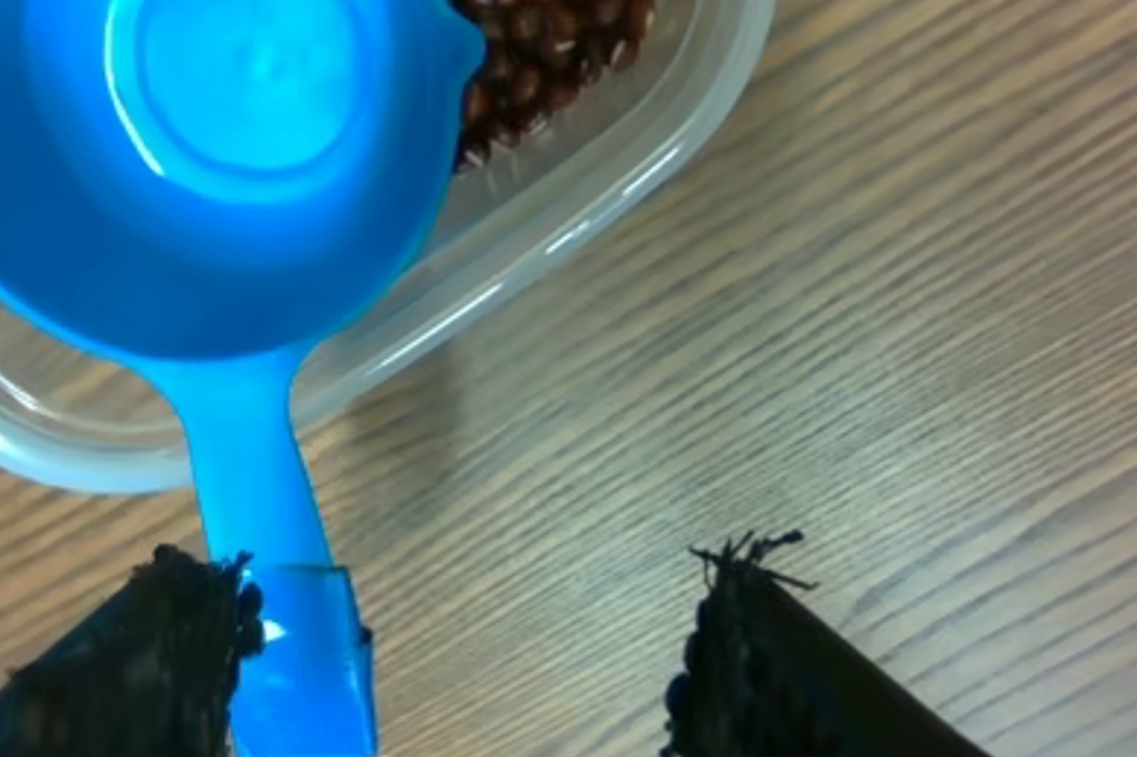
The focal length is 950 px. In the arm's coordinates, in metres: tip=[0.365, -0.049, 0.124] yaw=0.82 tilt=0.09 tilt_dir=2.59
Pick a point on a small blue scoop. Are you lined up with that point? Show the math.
Small blue scoop: pixel (179, 54)
Spot straight below the gripper: (488, 219)
Gap right in the image ≈ -0.057 m
Gap up in the image ≈ 0.042 m
Image right, in the arm's axes = (cos(yaw), sin(yaw)) = (cos(0.82), sin(0.82)) = (0.682, 0.731)
Image up, in the arm's axes = (-sin(yaw), cos(yaw)) = (-0.731, 0.682)
Move = gap right × image right + gap up × image up = -0.057 × (0.682, 0.731) + 0.042 × (-0.731, 0.682) = (-0.070, -0.013) m
Goal = tip + move = (0.365, -0.049) + (-0.070, -0.013) = (0.295, -0.062) m
Length of the move = √((-0.070)² + (-0.013)²) = 0.071 m
Lined up (within 0.02 m)? 0.071 ≥ 0.02, so no
